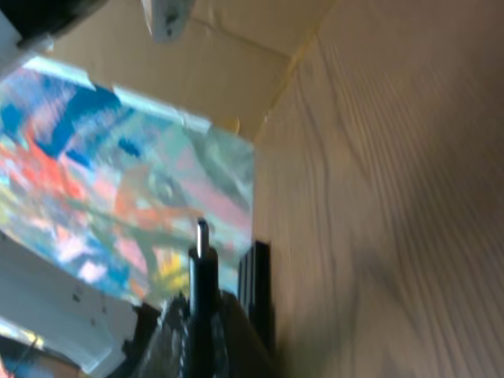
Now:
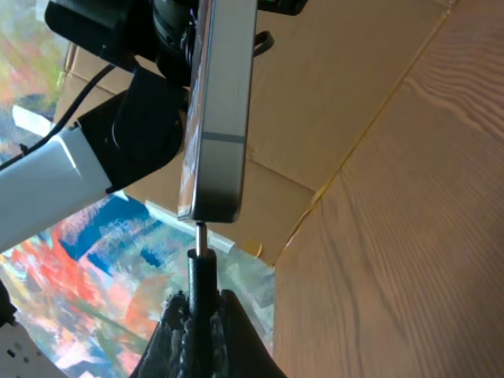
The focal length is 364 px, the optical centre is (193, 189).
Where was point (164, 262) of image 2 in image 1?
[144, 151]
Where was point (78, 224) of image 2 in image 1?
[50, 122]
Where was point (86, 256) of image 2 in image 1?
[65, 154]
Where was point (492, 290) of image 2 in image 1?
[457, 117]
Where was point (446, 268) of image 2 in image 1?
[414, 106]
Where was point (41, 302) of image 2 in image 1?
[31, 204]
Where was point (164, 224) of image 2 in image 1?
[138, 111]
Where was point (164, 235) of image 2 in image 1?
[139, 123]
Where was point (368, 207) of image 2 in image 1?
[342, 61]
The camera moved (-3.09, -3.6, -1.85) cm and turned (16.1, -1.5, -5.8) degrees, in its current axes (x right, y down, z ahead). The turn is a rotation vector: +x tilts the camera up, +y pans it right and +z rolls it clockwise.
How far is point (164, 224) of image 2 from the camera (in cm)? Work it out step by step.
Same point in image 1: (138, 111)
Lens distortion: small
Without the rotation = (138, 111) rotated by (-16.1, 1.5, 5.8) degrees = (152, 210)
Parallax in y = 210 - 224 = -14 px
Pixels from centre = 210 - 189 = 21 px
Depth = (focal length * move down - pixels from centre * move ahead) / parallax = (364 * (-3.6) - 21 * (-1.85)) / (-14) = (-1310.4 - (-38.85)) / (-14) = -1271.55 / (-14) = 90.8 cm
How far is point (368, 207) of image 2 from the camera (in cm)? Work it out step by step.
Same point in image 1: (342, 61)
Lens distortion: small
Without the rotation = (342, 61) rotated by (-16.1, 1.5, 5.8) degrees = (352, 182)
Parallax in y = 182 - 207 = -25 px
Pixels from centre = 182 - 189 = -7 px
Depth = (focal length * move down - pixels from centre * move ahead) / parallax = (364 * (-3.6) - (-7) * (-1.85)) / (-25) = (-1310.4 - 12.95) / (-25) = -1323.35 / (-25) = 52.9 cm
